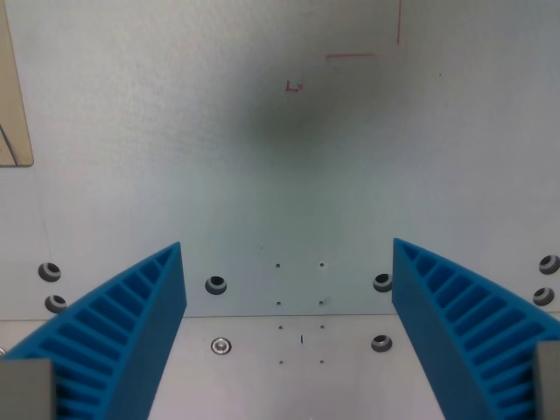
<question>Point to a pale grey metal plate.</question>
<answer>(x=288, y=175)</answer>
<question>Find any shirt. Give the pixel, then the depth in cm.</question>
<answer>can't see any shirt</answer>
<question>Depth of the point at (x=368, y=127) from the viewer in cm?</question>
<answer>39.5</answer>
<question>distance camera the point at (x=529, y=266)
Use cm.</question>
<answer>44.3</answer>
